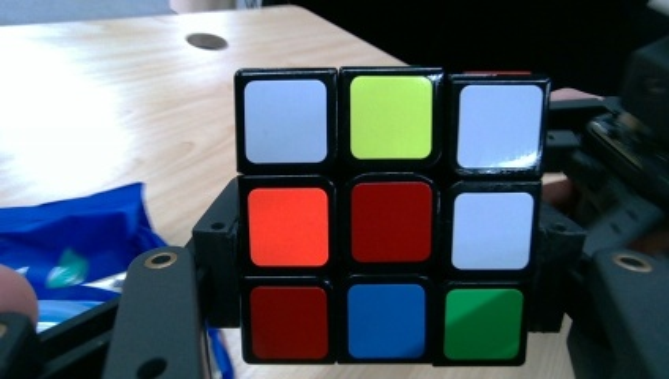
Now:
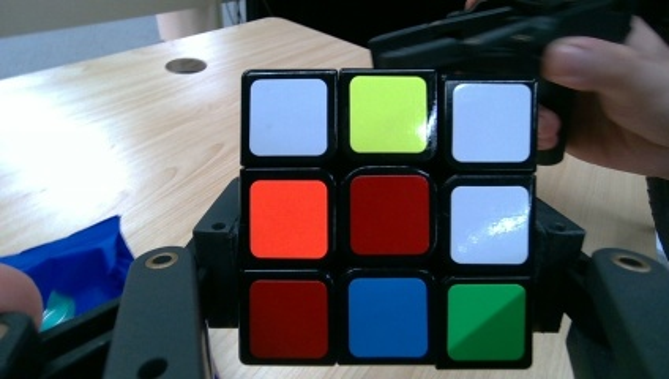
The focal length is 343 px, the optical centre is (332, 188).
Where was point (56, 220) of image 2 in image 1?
[67, 178]
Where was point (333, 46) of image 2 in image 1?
[353, 45]
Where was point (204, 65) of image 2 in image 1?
[225, 44]
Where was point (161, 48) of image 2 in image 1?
[182, 19]
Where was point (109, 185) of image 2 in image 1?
[124, 150]
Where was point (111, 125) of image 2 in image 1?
[128, 90]
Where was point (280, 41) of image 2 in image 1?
[301, 32]
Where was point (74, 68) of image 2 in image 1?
[93, 26]
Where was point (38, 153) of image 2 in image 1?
[52, 108]
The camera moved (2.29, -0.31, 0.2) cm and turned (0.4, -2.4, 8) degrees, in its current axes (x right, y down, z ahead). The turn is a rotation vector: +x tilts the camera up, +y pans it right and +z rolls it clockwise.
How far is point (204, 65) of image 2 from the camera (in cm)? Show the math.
In image 1: (225, 44)
Lens distortion: small
Corrected for the turn = (225, 44) rotated by (-0.4, 2.4, -8) degrees = (222, 64)
Shift in x = 222 - 204 = 18 px
Pixels from centre = 222 - 332 = -110 px
Depth = (focal length * move right - pixels from centre * move ahead) / shift = (343 * 2.29 - (-110) * 0.2) / 18 = (785.47 - (-22)) / 18 = 807.47 / 18 = 44.9 cm
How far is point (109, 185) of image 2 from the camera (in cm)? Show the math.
In image 1: (124, 150)
Lens distortion: small
Corrected for the turn = (124, 150) rotated by (-0.4, 2.4, -8) degrees = (140, 181)
Shift in x = 140 - 109 = 31 px
Pixels from centre = 140 - 332 = -192 px
Depth = (focal length * move right - pixels from centre * move ahead) / shift = (343 * 2.29 - (-192) * 0.2) / 31 = (785.47 - (-38.4)) / 31 = 823.87 / 31 = 26.6 cm
